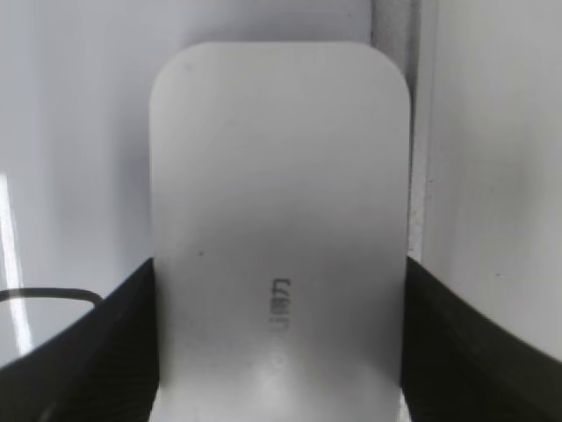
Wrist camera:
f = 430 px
What distance separates the surface at (180, 284) from the camera?
0.102 m.

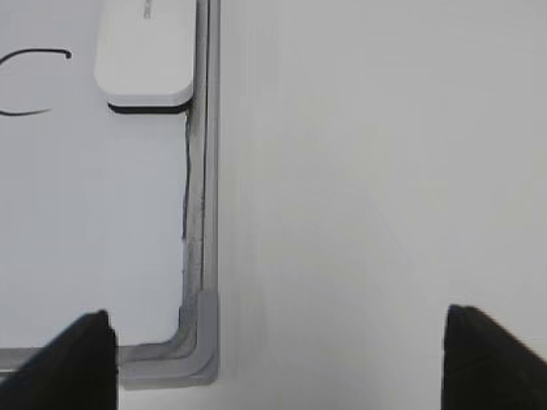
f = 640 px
What distance separates the surface at (347, 299) from the camera?
0.358 m.

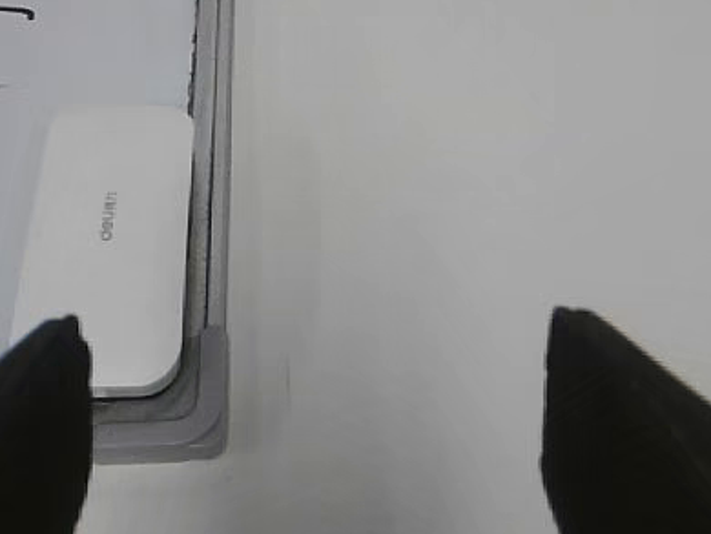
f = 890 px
What distance separates the surface at (305, 28) from the camera?
0.466 m.

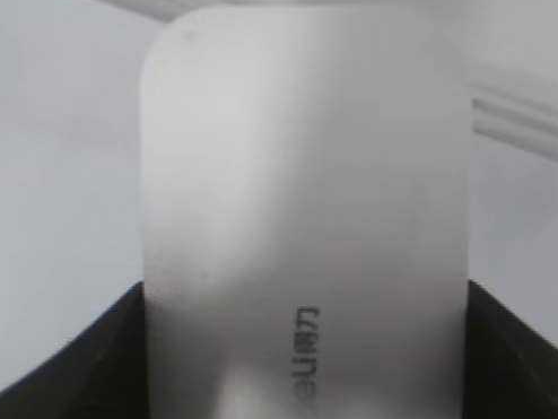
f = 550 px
What distance separates the surface at (476, 98) from the camera?
0.255 m.

